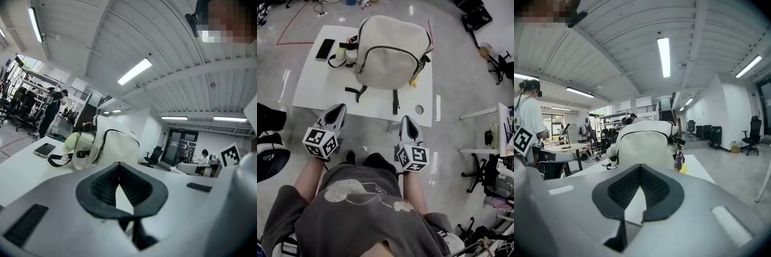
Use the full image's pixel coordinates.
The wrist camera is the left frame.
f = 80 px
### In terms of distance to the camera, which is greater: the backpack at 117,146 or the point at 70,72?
the point at 70,72

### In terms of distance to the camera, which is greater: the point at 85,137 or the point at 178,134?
the point at 178,134

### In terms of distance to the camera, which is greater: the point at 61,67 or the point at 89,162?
the point at 61,67

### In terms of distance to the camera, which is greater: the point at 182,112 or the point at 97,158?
the point at 182,112

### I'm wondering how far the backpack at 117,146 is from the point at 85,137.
14.3 centimetres

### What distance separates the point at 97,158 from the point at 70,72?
385.1 centimetres

